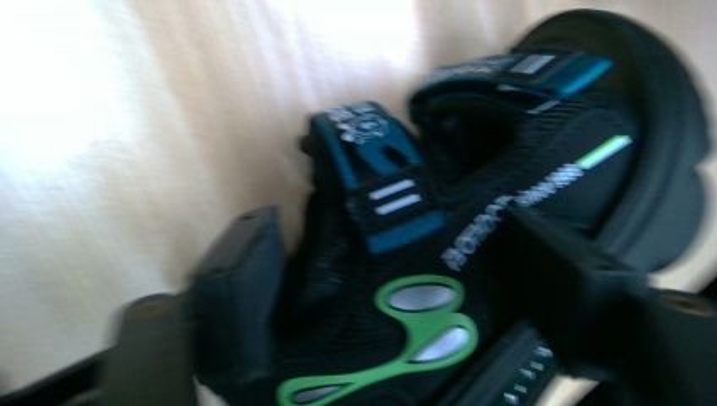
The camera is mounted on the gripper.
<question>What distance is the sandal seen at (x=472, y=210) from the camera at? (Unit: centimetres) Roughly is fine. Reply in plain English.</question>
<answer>From the look of it, the sandal seen at (x=472, y=210) is 8 centimetres from the camera.</answer>
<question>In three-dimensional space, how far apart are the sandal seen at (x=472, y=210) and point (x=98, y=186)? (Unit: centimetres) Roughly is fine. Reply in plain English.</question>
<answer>Straight-line distance, the sandal seen at (x=472, y=210) to point (x=98, y=186): 11 centimetres.</answer>
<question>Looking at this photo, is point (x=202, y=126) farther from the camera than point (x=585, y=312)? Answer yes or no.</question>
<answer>yes</answer>
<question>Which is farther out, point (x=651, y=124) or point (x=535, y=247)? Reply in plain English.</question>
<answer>Of point (x=651, y=124) and point (x=535, y=247), the one with the larger depth is point (x=651, y=124).</answer>
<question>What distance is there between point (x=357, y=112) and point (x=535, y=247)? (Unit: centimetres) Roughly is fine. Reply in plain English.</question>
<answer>As the crow flies, point (x=357, y=112) to point (x=535, y=247) is 6 centimetres.</answer>
